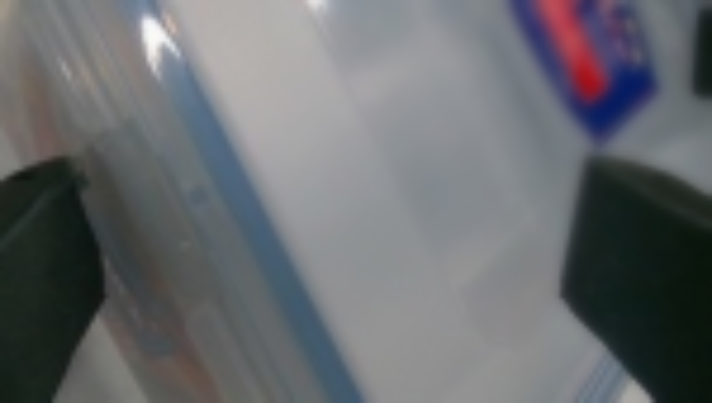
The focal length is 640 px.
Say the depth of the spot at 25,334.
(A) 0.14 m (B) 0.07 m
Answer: B
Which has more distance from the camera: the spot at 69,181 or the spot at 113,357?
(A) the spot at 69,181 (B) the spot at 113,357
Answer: B
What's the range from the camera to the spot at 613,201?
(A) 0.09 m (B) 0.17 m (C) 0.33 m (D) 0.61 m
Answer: A
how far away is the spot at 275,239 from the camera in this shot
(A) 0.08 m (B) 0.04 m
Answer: A
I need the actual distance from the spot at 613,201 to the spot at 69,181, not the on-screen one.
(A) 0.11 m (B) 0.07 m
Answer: B
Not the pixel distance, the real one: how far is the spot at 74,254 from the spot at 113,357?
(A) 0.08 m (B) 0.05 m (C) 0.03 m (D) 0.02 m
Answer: B
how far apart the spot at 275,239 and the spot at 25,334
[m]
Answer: 0.03 m
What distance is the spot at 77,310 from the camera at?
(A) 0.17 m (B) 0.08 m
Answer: B
